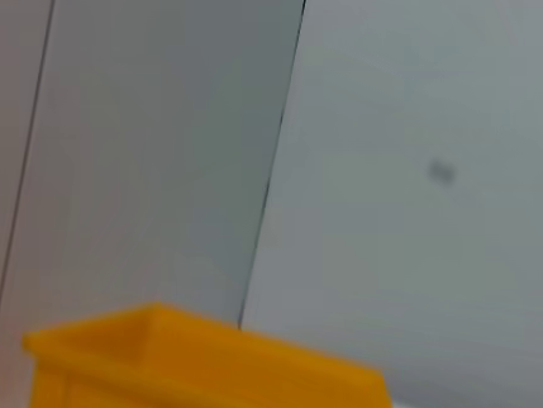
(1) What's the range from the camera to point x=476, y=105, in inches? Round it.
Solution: 34 in
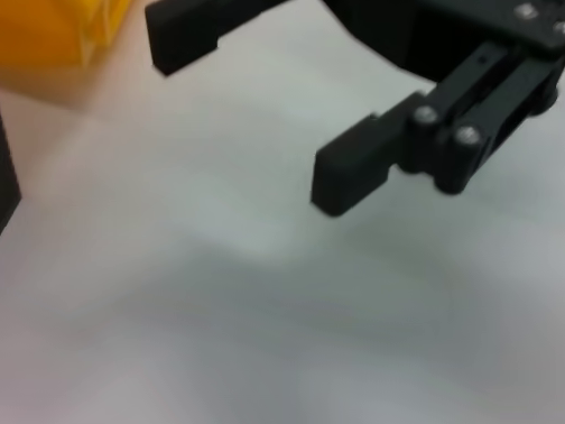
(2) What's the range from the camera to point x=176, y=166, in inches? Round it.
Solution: 11 in
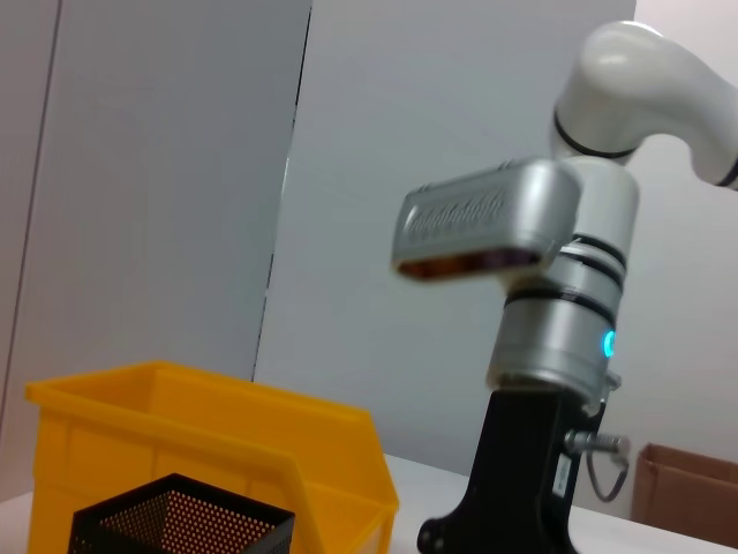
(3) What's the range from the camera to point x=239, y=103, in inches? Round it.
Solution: 31 in
